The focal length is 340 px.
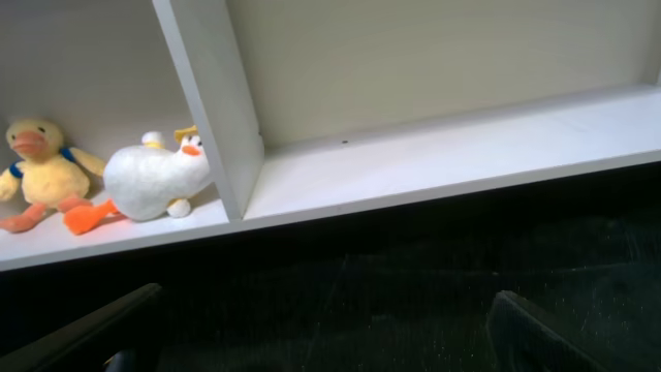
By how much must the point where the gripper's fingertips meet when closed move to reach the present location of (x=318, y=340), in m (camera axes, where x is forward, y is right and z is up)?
(0.192, -0.009, -0.100)

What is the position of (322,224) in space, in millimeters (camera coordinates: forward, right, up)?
(443, -8, -46)

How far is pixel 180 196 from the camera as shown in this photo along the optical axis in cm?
33.2

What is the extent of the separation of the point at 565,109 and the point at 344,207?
335 mm

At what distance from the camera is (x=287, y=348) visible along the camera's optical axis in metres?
0.291

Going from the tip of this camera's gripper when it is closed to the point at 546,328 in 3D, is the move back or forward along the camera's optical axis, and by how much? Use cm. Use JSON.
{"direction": "back", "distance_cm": 2.5}

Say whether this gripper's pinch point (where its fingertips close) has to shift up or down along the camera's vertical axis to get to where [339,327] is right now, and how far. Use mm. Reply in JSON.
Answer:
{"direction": "down", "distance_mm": 92}

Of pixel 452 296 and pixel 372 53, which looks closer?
pixel 452 296

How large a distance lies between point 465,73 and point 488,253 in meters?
0.242

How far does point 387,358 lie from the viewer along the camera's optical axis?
0.266 metres

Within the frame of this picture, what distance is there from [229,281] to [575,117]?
45.2 cm

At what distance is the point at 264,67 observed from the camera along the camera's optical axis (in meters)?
0.428

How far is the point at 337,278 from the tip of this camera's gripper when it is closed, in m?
0.262

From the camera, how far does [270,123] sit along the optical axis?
46.5 cm

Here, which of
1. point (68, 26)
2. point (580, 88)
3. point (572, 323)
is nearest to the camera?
point (572, 323)

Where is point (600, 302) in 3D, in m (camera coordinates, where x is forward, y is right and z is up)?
(0.276, 0.224, -0.093)

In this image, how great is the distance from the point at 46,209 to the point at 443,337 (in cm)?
45.0

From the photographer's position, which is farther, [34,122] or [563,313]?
[34,122]

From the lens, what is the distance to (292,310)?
0.327m

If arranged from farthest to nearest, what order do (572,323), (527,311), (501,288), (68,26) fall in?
(68,26)
(501,288)
(572,323)
(527,311)

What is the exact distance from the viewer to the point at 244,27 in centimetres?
40.4

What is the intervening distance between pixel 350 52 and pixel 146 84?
0.827ft

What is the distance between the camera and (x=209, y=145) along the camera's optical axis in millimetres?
286

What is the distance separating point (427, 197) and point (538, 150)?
5.28 inches

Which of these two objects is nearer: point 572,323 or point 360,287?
point 572,323

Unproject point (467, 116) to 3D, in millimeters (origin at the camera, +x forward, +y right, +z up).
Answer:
(463, 190, 100)

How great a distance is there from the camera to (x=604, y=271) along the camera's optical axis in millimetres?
302
